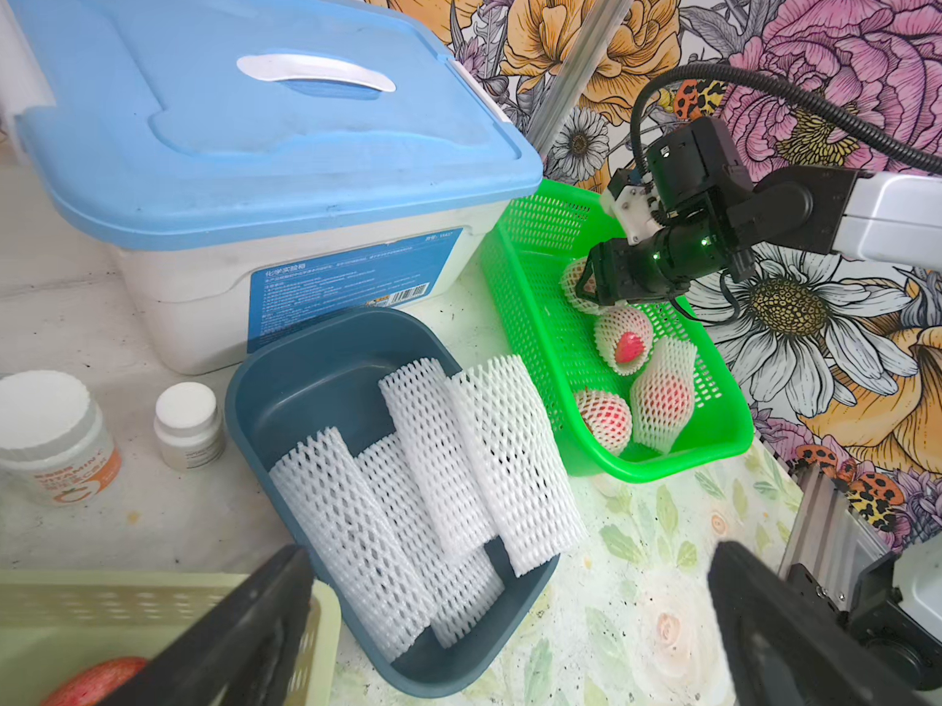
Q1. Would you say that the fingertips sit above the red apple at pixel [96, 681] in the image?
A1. Yes

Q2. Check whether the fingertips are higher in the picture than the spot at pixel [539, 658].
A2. Yes

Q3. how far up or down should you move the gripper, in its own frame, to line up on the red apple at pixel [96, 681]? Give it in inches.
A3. Down by 5 in

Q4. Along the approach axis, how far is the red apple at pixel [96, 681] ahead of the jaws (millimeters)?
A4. 37 mm

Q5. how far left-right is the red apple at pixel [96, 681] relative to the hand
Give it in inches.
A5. Left by 7 in

